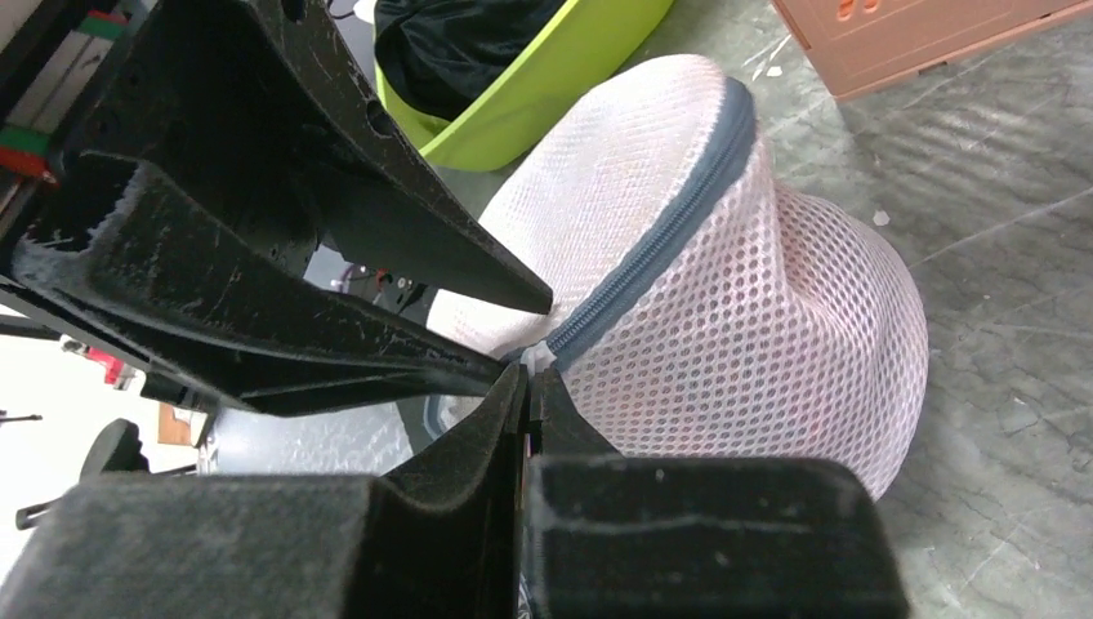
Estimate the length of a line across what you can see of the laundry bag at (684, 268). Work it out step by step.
Actual size ≈ 17.7 cm
Endpoints: (523, 164), (917, 419)
Apparent size = √((917 - 523)² + (419 - 164)²) = 469 px
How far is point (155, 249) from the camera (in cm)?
8.9
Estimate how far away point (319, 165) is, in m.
0.136
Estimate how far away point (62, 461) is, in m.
2.549
